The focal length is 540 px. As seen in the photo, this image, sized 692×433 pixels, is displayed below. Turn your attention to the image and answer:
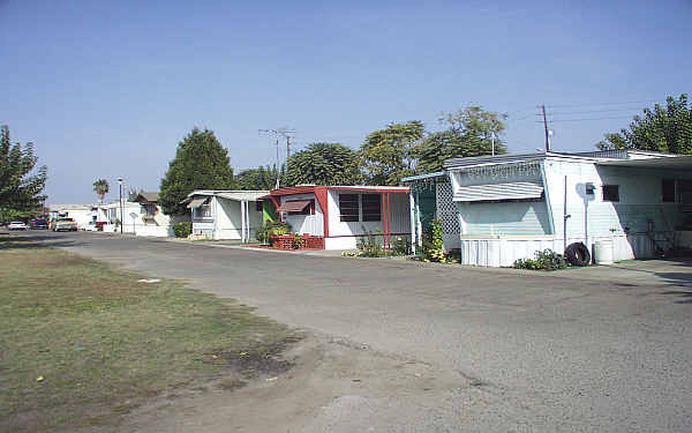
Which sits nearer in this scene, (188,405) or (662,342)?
(188,405)

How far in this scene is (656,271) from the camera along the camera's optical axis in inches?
508

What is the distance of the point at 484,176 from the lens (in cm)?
1612

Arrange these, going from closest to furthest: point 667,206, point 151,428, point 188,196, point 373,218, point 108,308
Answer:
point 151,428, point 108,308, point 667,206, point 373,218, point 188,196

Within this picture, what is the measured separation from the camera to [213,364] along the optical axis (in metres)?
5.76

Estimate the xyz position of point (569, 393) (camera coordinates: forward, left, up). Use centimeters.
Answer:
(463, -192, -152)

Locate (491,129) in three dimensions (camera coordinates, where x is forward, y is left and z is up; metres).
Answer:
(44.12, -11.96, 7.09)

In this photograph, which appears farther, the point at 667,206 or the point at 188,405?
the point at 667,206

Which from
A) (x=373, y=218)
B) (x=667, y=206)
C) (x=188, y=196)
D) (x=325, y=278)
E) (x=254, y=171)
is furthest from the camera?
(x=254, y=171)

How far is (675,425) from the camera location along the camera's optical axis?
387 centimetres

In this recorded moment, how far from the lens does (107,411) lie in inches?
173

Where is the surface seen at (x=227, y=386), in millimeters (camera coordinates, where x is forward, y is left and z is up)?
(5047, 1108, -1589)

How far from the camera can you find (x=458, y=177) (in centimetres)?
1680

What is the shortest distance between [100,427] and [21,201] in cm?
2864

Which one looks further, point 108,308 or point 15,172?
point 15,172

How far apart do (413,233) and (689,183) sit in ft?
31.0

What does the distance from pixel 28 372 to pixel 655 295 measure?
960 cm

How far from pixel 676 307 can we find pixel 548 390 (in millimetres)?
4857

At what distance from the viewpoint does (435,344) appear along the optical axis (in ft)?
21.2

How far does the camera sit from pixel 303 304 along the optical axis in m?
9.76

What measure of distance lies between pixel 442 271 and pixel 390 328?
7.38 metres

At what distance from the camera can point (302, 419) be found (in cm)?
420

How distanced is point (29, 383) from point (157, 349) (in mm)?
1509
